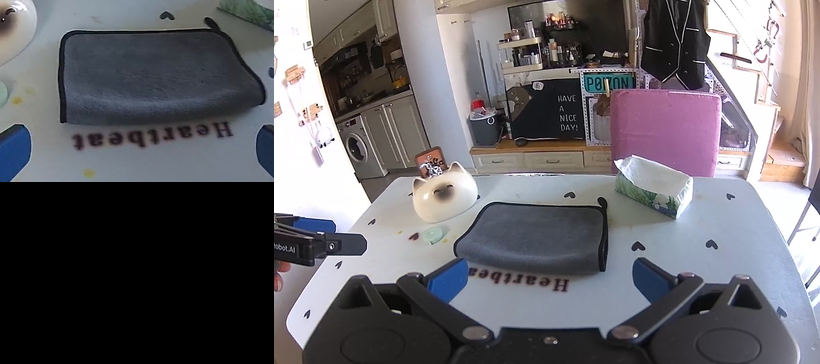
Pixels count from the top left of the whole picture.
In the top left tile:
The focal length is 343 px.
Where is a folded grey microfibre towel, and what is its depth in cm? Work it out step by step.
Position in the image: (156, 76)
Edge pixels: (58, 79), (256, 75)
Size in the image = √((256 − 58)² + (79 − 75)²) = 198 px
Actual size ≈ 30.0 cm
Distance = focal length × actual size / size in the image = 343 × 30.0 / 198 = 52.0 cm
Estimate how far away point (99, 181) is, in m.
0.385
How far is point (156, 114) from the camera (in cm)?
45.6
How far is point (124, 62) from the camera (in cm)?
52.6
